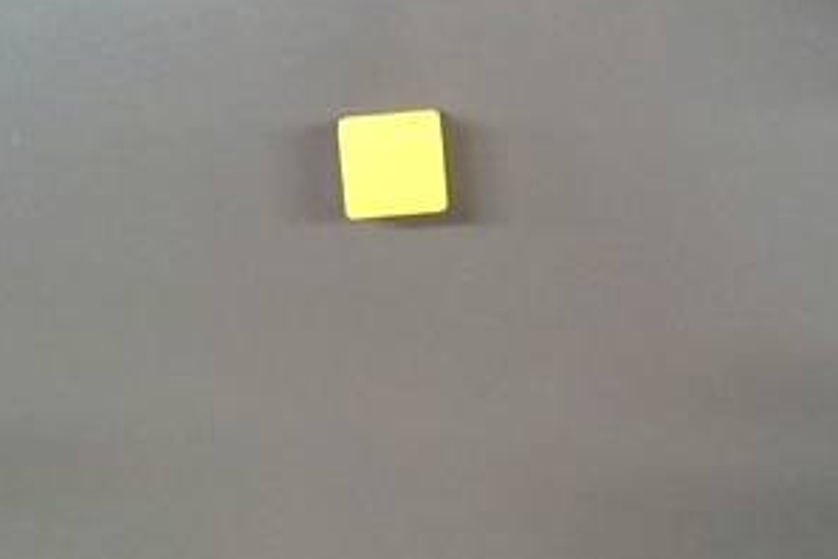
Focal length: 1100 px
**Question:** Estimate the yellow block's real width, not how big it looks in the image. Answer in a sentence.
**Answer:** The estimated width of the yellow block is 4.9 centimetres.

